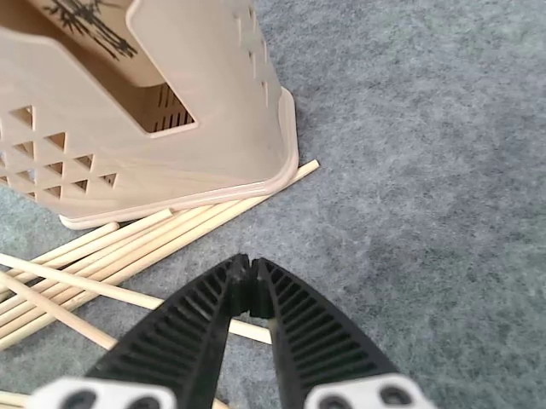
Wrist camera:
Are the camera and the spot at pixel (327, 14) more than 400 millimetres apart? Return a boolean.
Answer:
False
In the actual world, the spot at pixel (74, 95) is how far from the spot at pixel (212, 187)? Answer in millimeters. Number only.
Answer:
72
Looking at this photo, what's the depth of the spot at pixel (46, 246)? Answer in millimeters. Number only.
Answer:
226
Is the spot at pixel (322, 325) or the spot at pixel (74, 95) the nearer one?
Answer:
spot at pixel (322, 325)
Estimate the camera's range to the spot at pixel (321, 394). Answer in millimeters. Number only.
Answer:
72
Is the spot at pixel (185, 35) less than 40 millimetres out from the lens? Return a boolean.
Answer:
False
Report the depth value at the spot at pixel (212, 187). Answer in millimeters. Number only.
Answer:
183
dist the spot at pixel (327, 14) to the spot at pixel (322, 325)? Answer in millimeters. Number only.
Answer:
208
